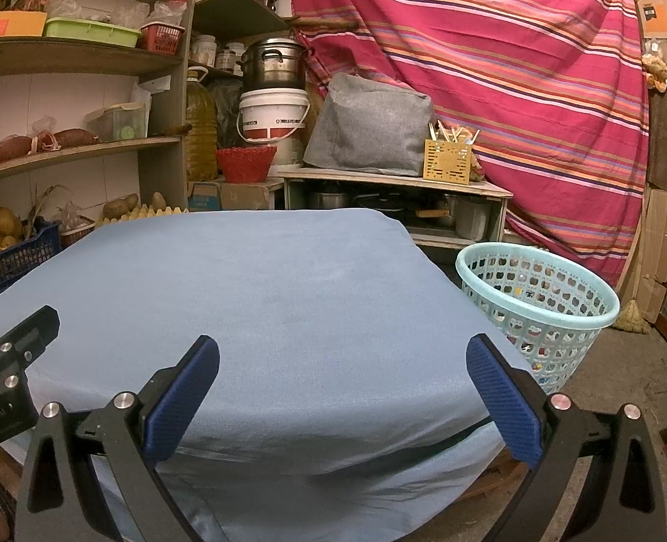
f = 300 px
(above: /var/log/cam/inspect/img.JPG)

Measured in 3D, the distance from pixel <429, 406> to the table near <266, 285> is 231 mm.
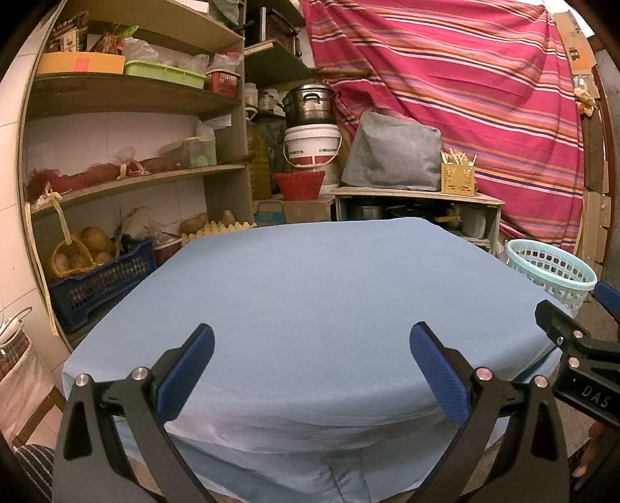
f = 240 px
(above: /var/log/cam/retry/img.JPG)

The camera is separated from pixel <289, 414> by 163 mm.
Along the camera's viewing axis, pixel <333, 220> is 1063 mm out.
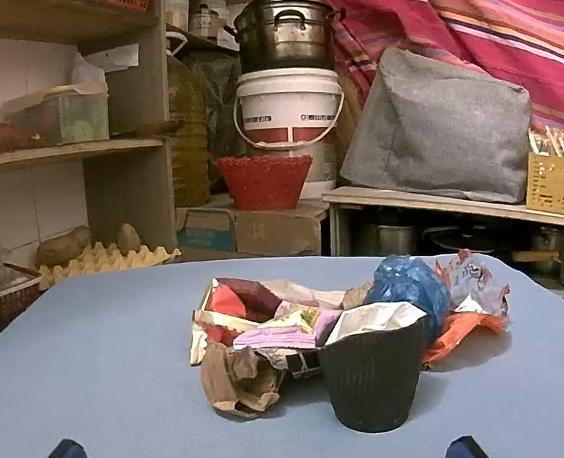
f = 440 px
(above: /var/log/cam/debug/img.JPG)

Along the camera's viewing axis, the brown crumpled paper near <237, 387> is 281 mm out.
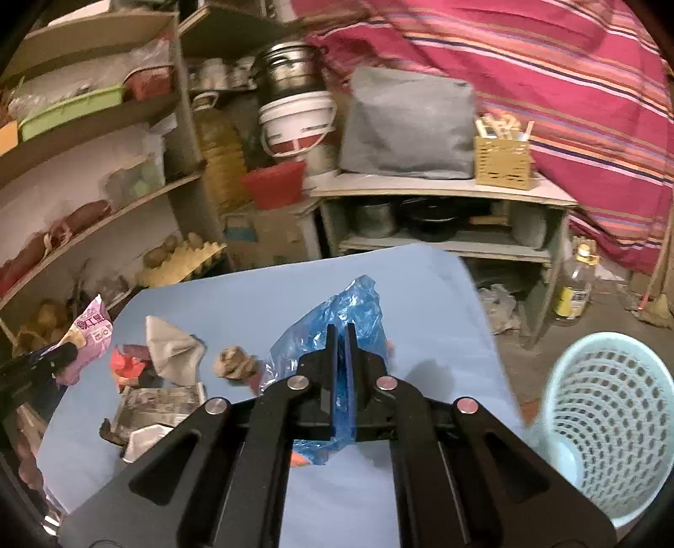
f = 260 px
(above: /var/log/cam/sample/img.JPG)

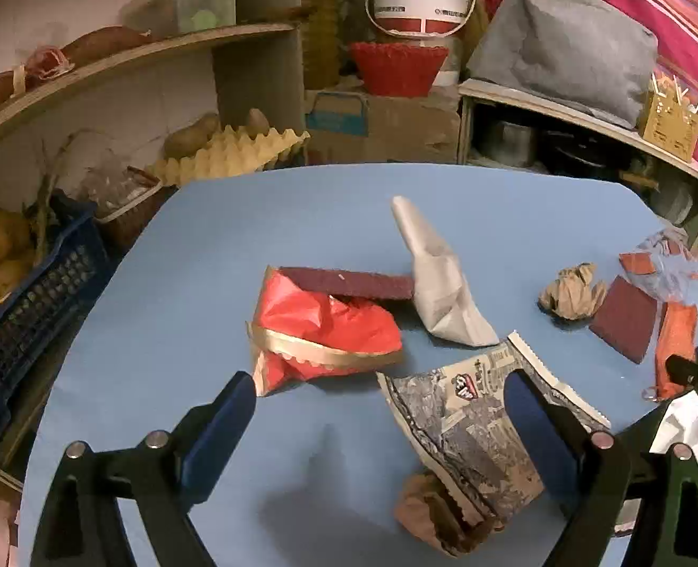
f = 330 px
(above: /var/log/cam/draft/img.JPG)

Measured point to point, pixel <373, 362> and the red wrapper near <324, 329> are 35 mm apart.
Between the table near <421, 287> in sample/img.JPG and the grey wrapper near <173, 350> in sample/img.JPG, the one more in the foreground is the grey wrapper.
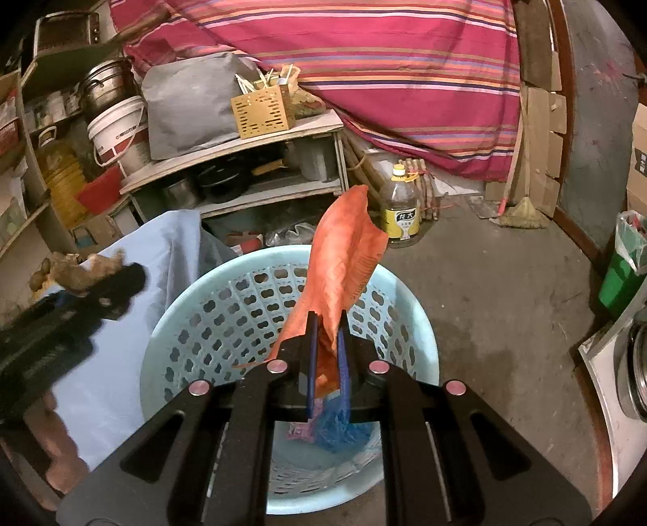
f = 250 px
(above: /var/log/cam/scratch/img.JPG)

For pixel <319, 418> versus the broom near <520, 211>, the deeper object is the broom near <520, 211>.
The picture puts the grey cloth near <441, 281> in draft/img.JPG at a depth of 192 mm.
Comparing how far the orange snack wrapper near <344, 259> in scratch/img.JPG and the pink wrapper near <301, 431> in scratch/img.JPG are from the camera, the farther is the pink wrapper.
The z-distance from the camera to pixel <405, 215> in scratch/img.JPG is 924 mm.
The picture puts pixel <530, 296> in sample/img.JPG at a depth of 751 mm.
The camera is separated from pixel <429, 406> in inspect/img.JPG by 197 mm.
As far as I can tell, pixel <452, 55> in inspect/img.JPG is 954 mm from the camera.
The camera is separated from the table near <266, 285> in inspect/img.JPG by 354 mm.
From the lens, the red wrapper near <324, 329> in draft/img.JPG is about 180 mm away.
